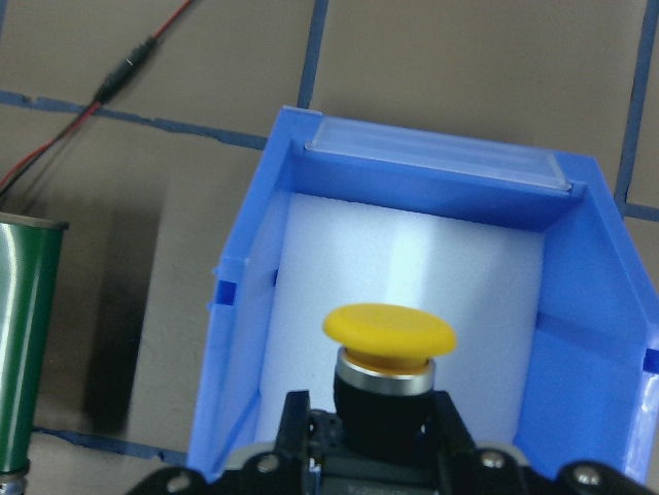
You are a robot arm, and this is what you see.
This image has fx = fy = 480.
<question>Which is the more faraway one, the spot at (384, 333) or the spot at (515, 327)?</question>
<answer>The spot at (515, 327)</answer>
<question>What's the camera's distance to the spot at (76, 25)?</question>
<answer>~35.3 centimetres</answer>
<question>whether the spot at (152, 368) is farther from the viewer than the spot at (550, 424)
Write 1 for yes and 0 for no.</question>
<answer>1</answer>
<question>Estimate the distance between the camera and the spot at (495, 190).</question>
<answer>~28.6 centimetres</answer>
